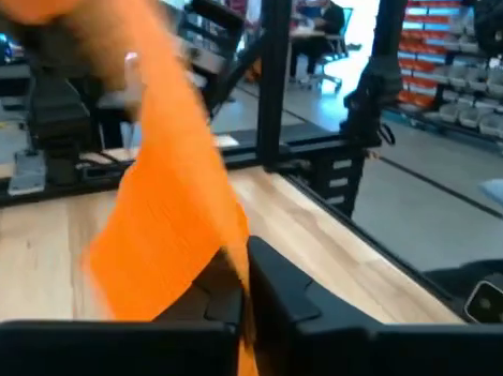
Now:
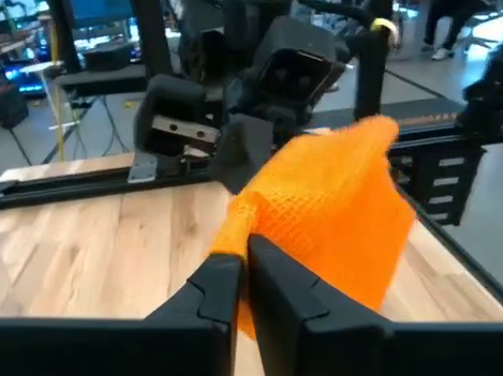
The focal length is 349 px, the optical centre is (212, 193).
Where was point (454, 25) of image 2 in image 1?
[309, 62]
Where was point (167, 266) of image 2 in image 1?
[69, 287]
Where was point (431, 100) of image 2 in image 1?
[301, 124]
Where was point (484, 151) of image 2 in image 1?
[365, 155]
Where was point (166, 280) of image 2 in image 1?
[69, 303]
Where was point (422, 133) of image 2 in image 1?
[315, 139]
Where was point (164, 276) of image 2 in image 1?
[65, 300]
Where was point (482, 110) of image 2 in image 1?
[359, 117]
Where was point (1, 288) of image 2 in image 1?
out of view
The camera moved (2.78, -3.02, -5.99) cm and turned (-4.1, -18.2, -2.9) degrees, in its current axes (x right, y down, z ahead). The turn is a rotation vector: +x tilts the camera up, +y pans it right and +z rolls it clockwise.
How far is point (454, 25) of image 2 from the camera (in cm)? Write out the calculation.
Same point in image 1: (309, 62)
Lens distortion: small
Corrected for the turn = (309, 62) rotated by (4.1, 18.2, 2.9) degrees = (460, 17)
Disparity in y = 17 − 25 = -8 px, too small to triangulate
Depth ≈ 381.3 cm
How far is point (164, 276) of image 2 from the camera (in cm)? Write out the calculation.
Same point in image 1: (65, 300)
Lens distortion: small
Corrected for the turn = (65, 300) rotated by (4.1, 18.2, 2.9) degrees = (181, 262)
Disparity in x = 181 − 164 = 17 px
Pixels from centre = 181 − 212 = -31 px
Depth = (focal length × move right − pixels from centre × move ahead) ÷ disparity = (349 × 2.78 − (-31) × (-5.99)) ÷ 17 = (970.22 − 185.69) ÷ 17 = 784.53 ÷ 17 = 46.1 cm
